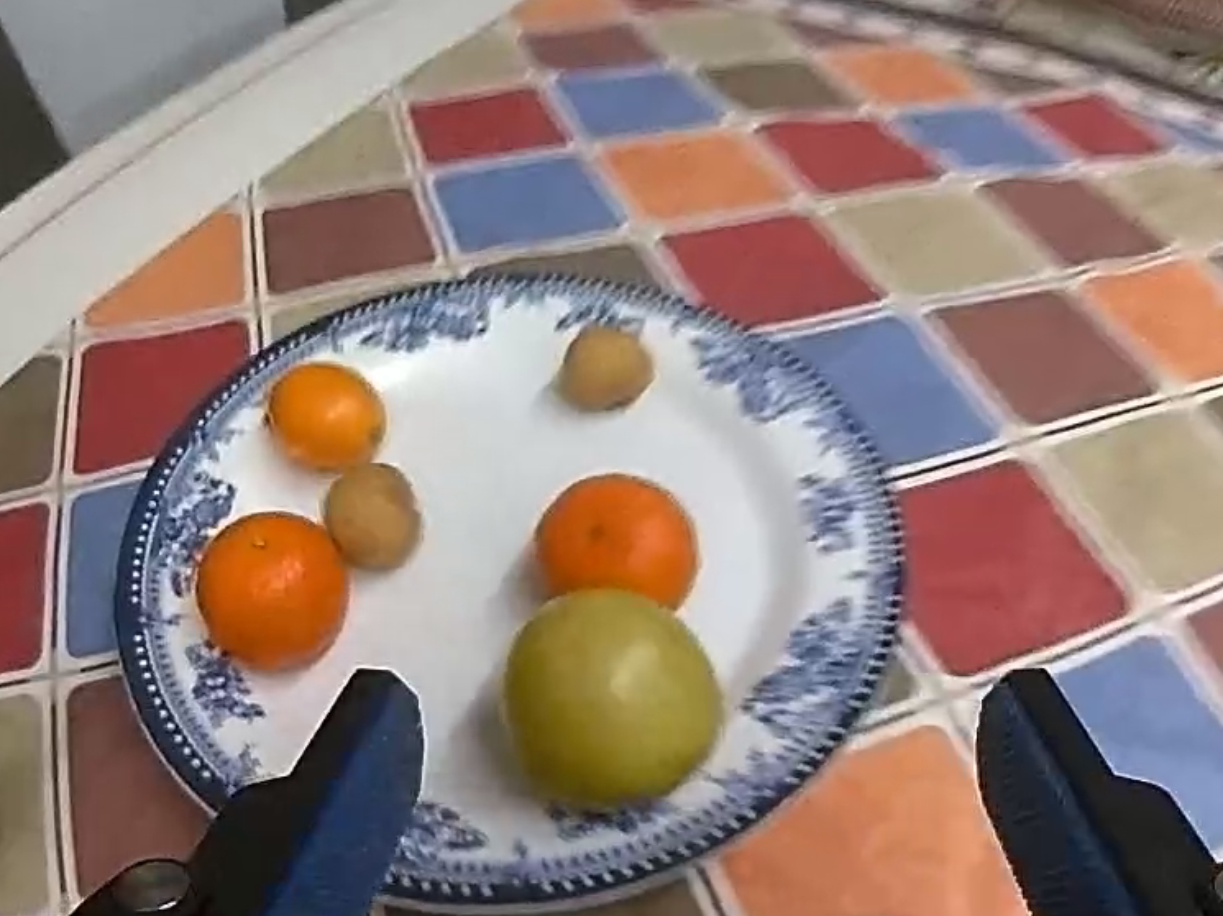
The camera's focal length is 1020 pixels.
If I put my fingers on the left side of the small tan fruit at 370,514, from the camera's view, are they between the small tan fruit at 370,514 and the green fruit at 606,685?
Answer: no
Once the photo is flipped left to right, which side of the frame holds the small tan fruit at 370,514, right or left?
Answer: right
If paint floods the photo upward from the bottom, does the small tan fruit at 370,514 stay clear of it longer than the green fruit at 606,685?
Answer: yes
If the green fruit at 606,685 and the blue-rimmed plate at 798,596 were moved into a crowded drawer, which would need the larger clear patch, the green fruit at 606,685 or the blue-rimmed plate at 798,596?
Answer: the blue-rimmed plate
